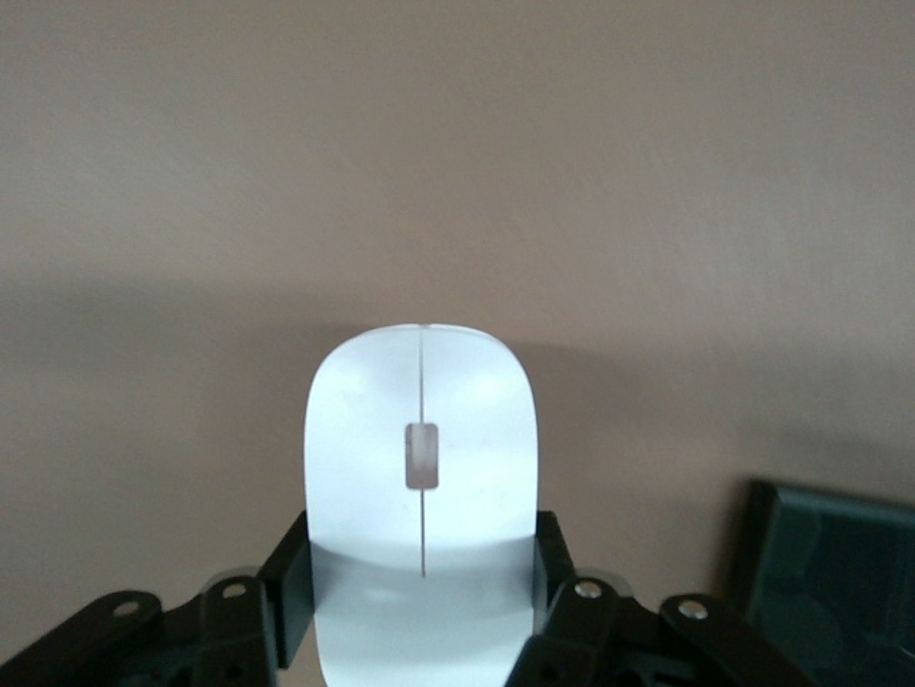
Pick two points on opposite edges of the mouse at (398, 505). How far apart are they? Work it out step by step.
Actual size ≈ 5.8 cm
Endpoints: (306, 505), (535, 505)
Size in pixels = 535 - 306 = 229 px
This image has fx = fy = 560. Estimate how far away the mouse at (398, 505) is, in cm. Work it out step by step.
Depth = focal length * actual size / size in pixels = 560 * 5.8 / 229 = 14.2 cm
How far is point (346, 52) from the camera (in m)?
0.185
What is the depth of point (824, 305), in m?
0.194
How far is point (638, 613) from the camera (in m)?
0.117
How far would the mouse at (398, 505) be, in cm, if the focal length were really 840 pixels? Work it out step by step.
Depth = focal length * actual size / size in pixels = 840 * 5.8 / 229 = 21.3 cm
